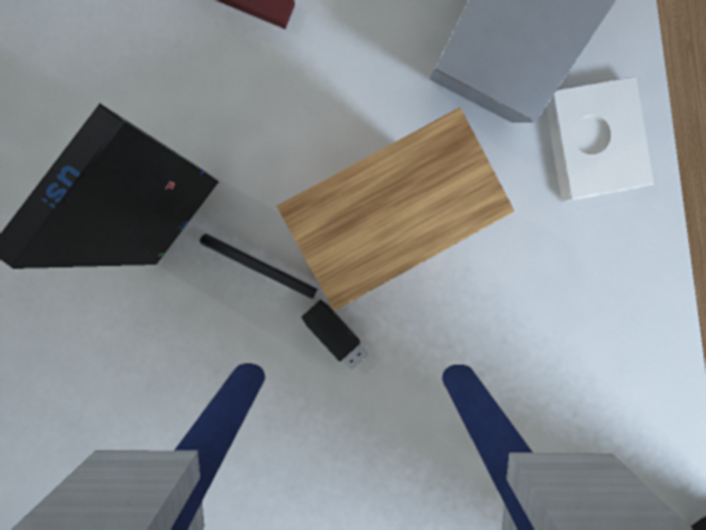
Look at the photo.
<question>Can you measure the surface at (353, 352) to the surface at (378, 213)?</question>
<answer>10 cm</answer>
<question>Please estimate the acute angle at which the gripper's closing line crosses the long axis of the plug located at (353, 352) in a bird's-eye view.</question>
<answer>48 degrees</answer>
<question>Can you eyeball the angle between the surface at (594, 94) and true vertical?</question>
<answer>90 degrees</answer>
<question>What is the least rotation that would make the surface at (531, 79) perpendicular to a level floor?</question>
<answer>65 degrees</answer>
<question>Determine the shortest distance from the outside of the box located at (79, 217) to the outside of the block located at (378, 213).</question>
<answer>6 cm</answer>
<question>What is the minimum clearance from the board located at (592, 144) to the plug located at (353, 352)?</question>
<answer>16 cm</answer>
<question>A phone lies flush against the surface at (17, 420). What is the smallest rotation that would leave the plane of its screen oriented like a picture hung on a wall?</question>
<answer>90 degrees</answer>
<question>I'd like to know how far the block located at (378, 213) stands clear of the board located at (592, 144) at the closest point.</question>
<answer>7 cm</answer>
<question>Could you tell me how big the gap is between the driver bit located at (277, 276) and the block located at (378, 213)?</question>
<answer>1 cm</answer>
